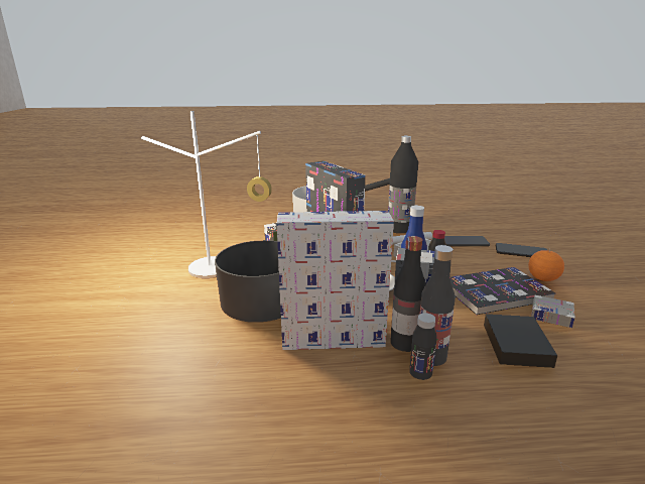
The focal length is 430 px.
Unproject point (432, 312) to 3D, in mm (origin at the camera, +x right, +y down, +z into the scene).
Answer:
(199, 127, 785)

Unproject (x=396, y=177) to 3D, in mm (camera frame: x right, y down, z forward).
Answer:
(236, -204, 1384)

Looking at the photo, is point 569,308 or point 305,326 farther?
point 569,308

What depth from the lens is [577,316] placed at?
0.986 m

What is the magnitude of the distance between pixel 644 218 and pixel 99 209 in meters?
2.041

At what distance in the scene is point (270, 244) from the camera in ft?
3.608

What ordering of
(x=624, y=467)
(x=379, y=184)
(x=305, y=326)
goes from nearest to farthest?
1. (x=624, y=467)
2. (x=305, y=326)
3. (x=379, y=184)

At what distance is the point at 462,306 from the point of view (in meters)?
1.026

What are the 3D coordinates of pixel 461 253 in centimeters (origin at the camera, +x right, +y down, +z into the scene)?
(41.5, 3.5, 130.0)

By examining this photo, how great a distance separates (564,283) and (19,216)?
6.002 ft

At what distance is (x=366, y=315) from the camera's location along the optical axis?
849 mm

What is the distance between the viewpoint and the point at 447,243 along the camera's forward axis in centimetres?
134.9

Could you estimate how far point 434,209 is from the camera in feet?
5.508

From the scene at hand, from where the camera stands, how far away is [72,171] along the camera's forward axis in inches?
88.00

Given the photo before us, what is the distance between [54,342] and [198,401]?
380 mm

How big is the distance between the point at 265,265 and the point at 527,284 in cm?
66.0

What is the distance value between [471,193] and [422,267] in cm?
114.4

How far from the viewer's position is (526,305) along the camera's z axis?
1.028m

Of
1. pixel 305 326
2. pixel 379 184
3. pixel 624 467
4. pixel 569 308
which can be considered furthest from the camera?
pixel 379 184

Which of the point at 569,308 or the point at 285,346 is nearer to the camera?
the point at 285,346

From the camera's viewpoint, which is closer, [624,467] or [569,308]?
[624,467]

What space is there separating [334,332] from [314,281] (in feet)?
0.393

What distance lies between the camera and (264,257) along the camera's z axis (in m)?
1.115
